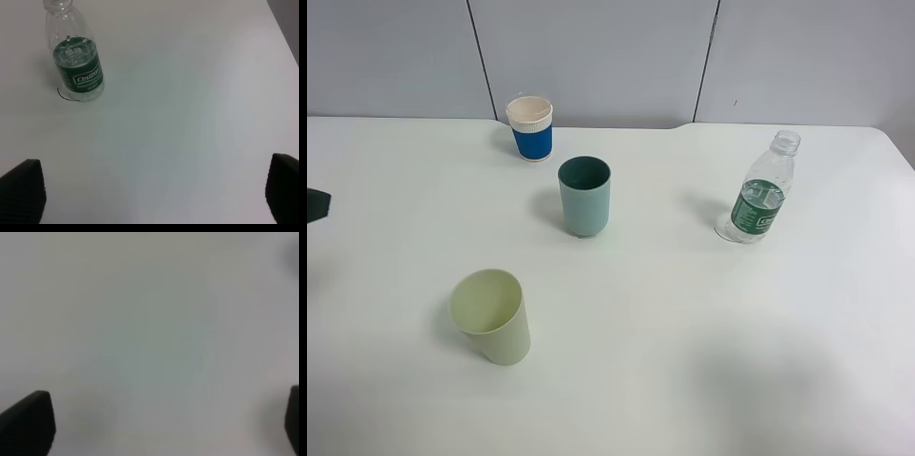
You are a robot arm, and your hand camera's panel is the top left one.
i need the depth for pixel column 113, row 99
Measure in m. Approx. 0.443 m.
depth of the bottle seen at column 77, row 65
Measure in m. Approx. 0.375 m.
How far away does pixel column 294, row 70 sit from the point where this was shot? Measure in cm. Approx. 47.9 cm.
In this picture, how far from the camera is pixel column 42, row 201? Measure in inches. Approx. 4.6 in.
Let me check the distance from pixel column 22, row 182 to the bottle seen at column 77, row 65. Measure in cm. Approx. 29.4 cm.
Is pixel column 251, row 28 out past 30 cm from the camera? Yep.
